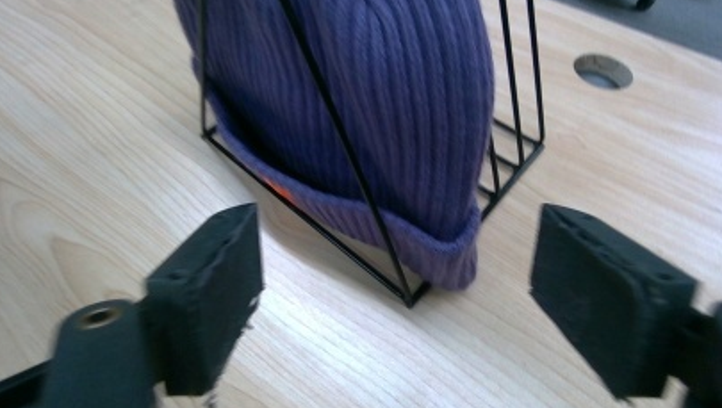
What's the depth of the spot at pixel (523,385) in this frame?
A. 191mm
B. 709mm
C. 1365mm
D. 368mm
A
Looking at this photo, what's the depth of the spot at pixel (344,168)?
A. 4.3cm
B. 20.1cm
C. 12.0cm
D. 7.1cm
B
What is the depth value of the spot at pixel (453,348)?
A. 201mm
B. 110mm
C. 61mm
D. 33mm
A
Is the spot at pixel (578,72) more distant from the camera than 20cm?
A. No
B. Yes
B
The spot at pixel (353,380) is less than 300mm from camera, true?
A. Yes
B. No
A
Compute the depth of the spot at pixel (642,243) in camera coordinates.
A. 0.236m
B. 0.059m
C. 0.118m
A
